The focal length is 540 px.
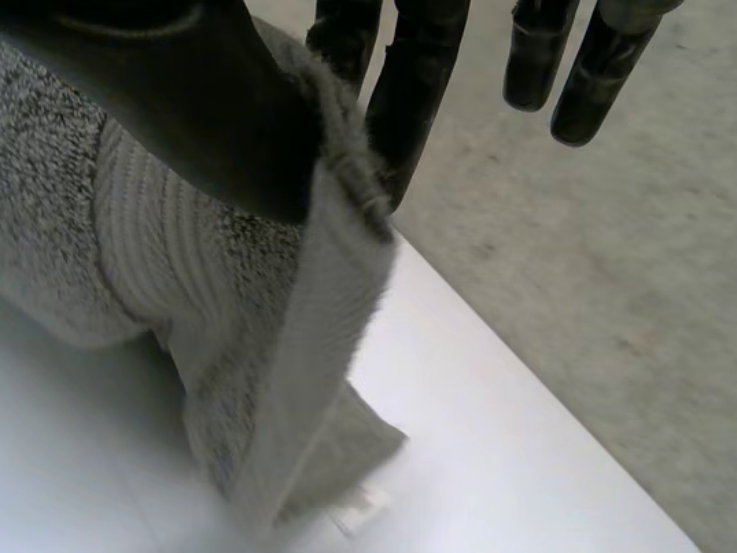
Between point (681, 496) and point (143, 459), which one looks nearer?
point (143, 459)

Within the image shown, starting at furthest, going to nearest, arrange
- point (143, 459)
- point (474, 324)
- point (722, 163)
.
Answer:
1. point (474, 324)
2. point (722, 163)
3. point (143, 459)

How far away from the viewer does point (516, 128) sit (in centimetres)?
69.8

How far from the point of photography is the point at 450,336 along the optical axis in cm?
64.9

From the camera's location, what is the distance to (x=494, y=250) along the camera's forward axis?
2.379 feet

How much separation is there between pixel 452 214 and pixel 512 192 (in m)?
0.09

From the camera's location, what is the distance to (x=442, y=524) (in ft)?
1.32

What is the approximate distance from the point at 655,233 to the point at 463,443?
339 millimetres

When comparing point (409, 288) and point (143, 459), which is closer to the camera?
point (143, 459)

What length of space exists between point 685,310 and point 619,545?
0.866ft

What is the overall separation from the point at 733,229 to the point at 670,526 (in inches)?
13.26

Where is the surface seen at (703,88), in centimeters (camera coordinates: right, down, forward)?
(36.6, -20.6, 58.7)

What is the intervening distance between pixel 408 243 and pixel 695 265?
0.36 m

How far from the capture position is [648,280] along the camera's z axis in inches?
24.78

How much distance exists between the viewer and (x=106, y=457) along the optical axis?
0.888 feet

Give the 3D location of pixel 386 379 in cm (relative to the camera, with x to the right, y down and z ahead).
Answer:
(1.6, 9.5, 50.6)

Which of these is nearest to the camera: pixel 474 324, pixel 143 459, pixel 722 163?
pixel 143 459

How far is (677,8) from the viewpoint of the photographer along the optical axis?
592 mm

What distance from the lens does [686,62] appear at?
1.943ft

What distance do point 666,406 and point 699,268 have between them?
0.538ft

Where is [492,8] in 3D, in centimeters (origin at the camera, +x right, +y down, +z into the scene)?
(16.3, -35.3, 70.3)

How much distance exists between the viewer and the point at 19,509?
0.767ft

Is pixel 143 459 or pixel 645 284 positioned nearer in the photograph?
pixel 143 459
